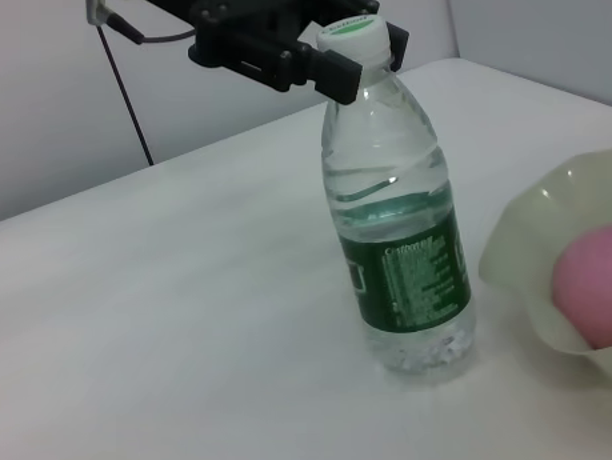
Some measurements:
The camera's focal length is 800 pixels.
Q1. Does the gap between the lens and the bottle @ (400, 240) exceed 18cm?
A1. Yes

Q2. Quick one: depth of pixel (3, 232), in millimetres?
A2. Close to 756mm.

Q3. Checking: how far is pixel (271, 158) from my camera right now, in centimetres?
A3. Somewhere near 75.5cm.

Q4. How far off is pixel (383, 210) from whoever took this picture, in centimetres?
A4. About 38.2cm from the camera.

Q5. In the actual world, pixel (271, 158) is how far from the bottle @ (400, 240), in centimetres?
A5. I get 38.3cm.

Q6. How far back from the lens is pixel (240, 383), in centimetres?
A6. Maybe 46.1cm.

